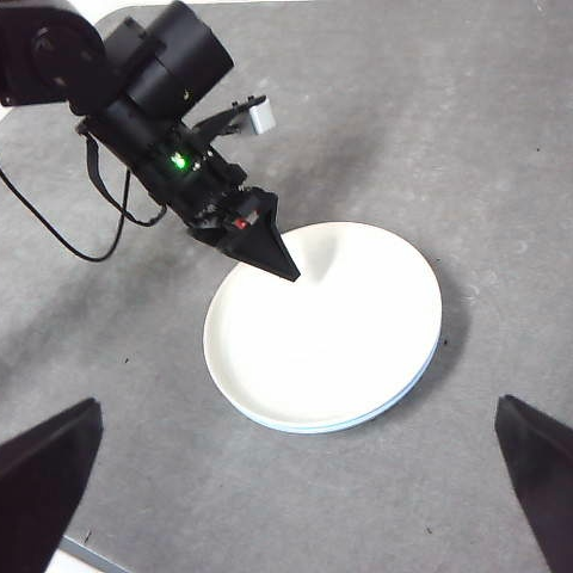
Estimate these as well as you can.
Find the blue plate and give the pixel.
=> (411,381)
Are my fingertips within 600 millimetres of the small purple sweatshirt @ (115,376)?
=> not in frame
